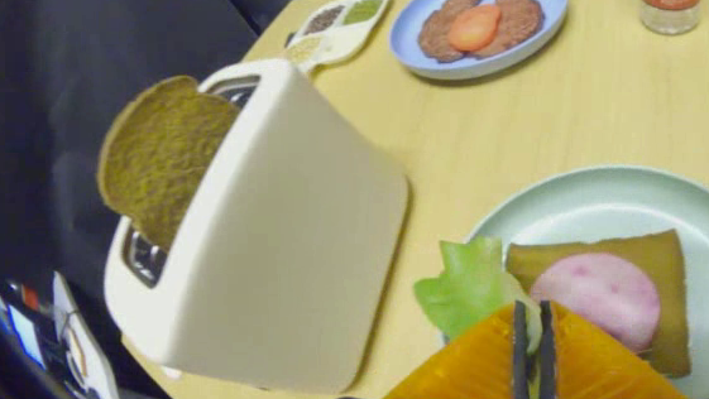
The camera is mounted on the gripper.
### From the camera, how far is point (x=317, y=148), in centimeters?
24.7

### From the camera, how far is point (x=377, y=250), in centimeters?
29.3

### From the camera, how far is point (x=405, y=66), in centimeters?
43.0

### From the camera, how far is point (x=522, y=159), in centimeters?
29.0

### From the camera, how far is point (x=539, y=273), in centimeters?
21.9

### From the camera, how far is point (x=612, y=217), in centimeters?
22.0

